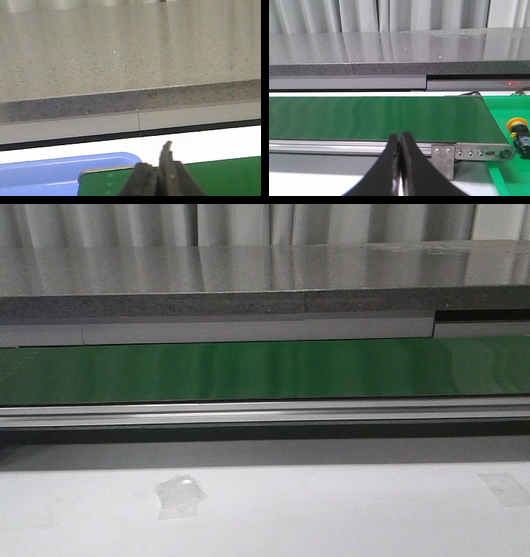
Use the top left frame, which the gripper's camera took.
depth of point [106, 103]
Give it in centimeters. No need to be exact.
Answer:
59 centimeters
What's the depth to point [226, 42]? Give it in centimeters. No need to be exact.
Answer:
75 centimeters
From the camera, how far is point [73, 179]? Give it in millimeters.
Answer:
528 millimeters
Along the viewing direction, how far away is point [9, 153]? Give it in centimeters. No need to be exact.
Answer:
62 centimeters
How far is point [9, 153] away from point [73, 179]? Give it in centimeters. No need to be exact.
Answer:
15 centimeters
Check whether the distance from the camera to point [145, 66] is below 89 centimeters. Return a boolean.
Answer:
True
